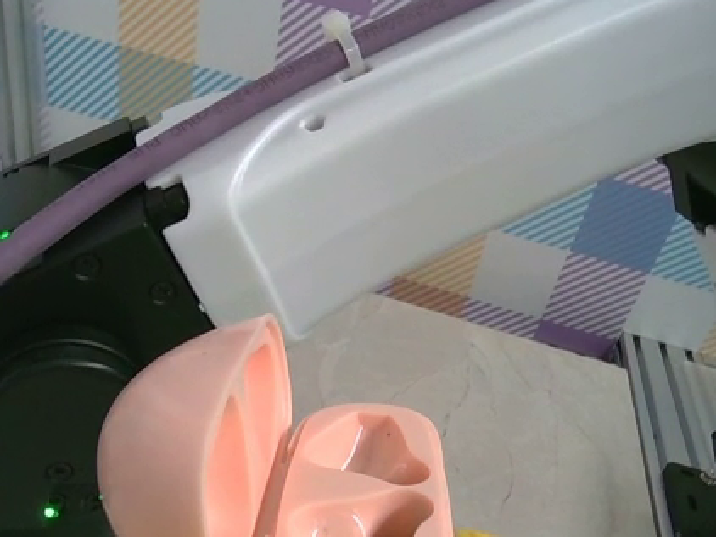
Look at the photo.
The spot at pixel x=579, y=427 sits 58 cm from the camera.
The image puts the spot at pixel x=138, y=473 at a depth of 6 cm.
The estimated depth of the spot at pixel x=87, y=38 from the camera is 74 cm.
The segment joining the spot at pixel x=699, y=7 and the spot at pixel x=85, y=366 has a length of 17 cm.
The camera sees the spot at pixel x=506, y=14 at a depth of 17 cm.
